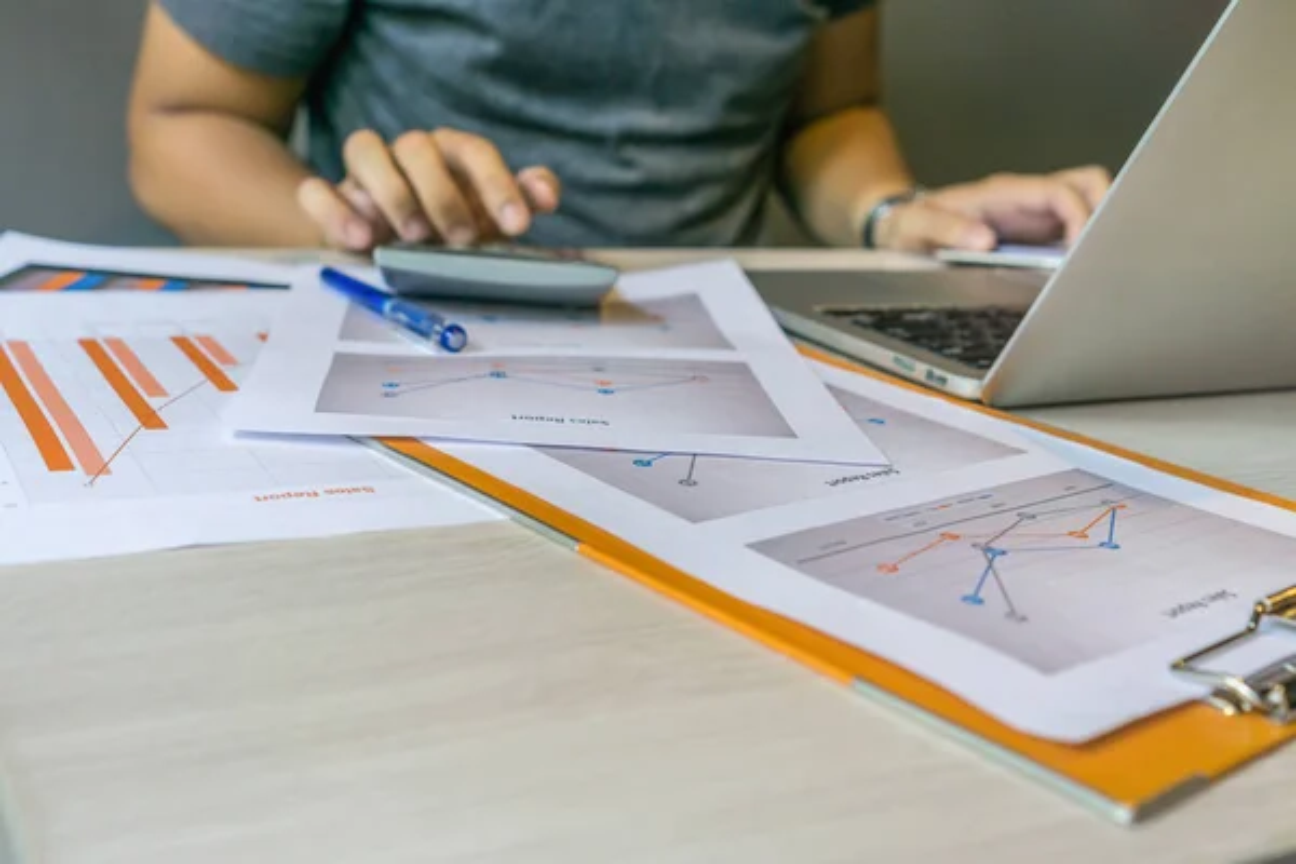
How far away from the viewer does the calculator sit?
The depth is 86.8 cm.

